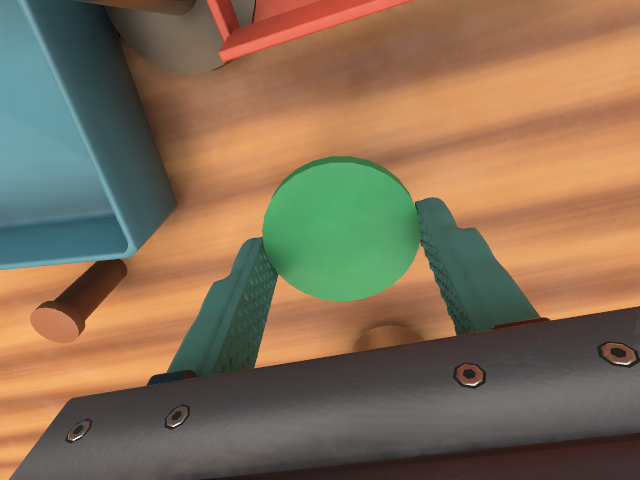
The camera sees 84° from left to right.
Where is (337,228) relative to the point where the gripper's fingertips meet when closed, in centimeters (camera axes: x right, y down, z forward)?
(-0.3, -0.4, -1.0)

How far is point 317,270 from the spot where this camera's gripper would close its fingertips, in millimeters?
17

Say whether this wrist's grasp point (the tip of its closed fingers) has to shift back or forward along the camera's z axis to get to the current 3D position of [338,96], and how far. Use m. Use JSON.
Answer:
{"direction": "forward", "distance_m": 0.034}

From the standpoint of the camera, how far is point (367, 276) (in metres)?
0.153

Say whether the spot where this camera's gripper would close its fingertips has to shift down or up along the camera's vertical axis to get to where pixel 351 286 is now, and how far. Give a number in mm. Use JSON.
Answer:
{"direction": "down", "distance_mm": 21}

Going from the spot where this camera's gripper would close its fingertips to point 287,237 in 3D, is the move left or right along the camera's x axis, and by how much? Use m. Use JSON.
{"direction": "left", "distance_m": 0.023}

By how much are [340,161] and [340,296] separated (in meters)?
0.061

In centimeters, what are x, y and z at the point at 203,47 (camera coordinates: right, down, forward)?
(-5.4, -8.9, 16.6)

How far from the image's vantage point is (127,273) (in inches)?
9.80

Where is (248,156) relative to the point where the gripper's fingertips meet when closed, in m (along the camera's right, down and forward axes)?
(-0.050, -0.047, 0.051)

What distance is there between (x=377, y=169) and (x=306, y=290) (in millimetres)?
62

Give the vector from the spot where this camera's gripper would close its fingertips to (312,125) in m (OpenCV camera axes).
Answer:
(-0.014, -0.062, 0.041)

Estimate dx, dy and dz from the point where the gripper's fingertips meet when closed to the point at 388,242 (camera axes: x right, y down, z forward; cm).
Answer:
(1.8, 0.1, -0.8)

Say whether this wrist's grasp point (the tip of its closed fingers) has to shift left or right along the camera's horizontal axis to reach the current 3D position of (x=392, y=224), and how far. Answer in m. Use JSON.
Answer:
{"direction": "right", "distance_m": 0.019}

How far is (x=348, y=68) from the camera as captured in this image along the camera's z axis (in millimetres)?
179

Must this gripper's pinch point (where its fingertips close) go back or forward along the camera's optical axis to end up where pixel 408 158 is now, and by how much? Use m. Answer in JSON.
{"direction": "forward", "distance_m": 0.048}

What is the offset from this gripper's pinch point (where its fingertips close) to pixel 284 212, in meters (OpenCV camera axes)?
(-0.024, -0.010, -0.012)

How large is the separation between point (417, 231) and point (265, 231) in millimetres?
61

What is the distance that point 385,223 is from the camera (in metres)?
0.141

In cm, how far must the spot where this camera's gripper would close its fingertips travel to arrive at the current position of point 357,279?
1.9
